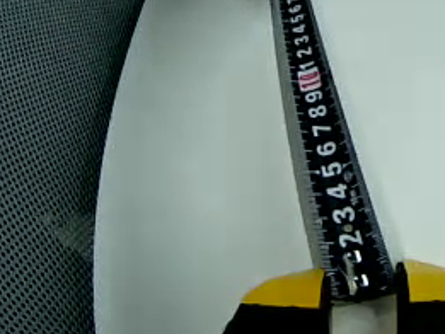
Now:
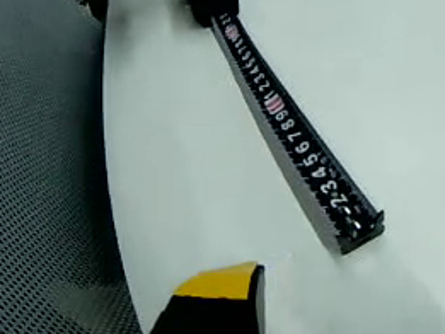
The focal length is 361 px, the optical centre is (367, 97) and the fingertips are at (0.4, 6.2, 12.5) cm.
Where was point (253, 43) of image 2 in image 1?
[313, 14]
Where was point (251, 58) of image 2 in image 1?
[304, 32]
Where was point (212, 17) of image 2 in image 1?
out of view
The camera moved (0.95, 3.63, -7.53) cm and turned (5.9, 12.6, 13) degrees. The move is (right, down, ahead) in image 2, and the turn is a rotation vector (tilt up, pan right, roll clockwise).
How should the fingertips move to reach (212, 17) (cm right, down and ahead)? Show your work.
Match in image 1: out of view, so can't triangulate
Depth ≈ 29.3 cm
Right of the camera ≈ -13.7 cm
Down from the camera ≈ -7.0 cm
Offset = (right, down, depth) − fingertips = (-13.7, -7.0, 29.3) − (0.4, 6.2, 12.5) = (-14.1, -13.2, 16.8) cm
Between the fingers? no
